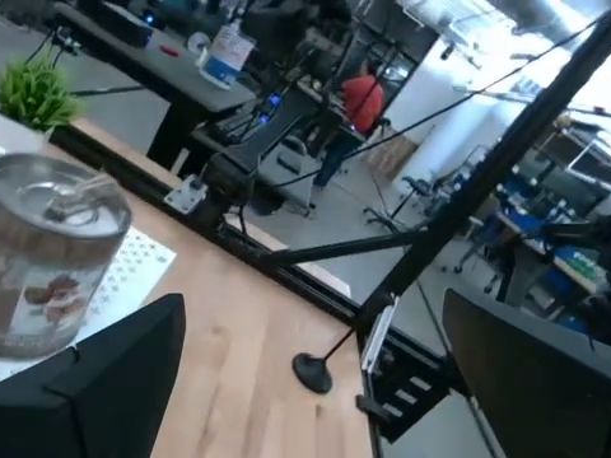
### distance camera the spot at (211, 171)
about 72.2 centimeters

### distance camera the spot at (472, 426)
about 276.6 centimeters

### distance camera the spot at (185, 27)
about 118.2 centimeters

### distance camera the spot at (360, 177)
about 567.8 centimeters

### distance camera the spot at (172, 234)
about 69.2 centimeters

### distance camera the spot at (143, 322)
about 8.3 centimeters

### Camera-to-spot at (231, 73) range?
about 120.8 centimeters

